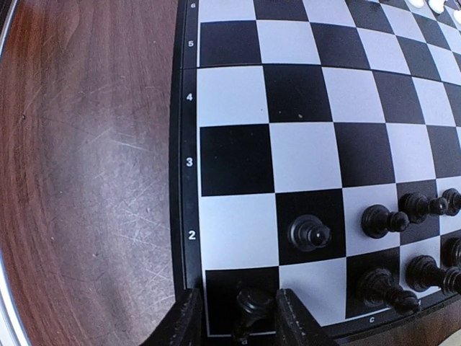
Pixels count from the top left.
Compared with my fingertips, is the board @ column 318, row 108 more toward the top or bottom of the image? top
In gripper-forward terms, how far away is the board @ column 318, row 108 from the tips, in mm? 50
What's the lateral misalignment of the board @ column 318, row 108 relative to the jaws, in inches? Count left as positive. -1.5
